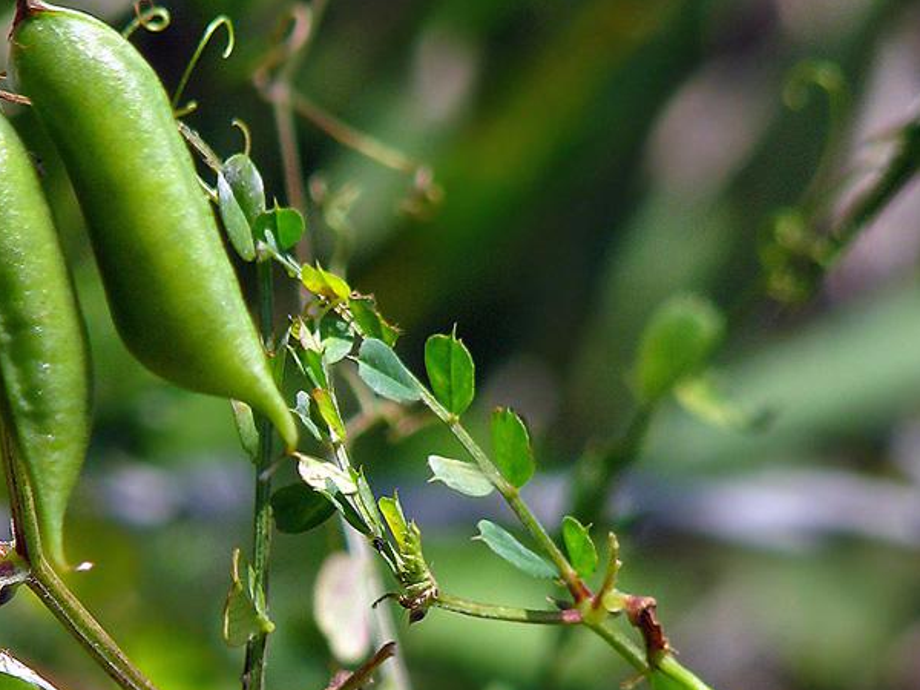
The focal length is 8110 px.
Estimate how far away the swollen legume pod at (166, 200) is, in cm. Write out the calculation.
Endpoints: (36, 9), (291, 447)
Actual span ~ 3.1 cm
Apparent span = sqrt((291 - 36)**2 + (447 - 9)**2) = 507 px
Distance = focal length * actual span / apparent span = 8110 * 3.1 / 507 = 49.6 cm
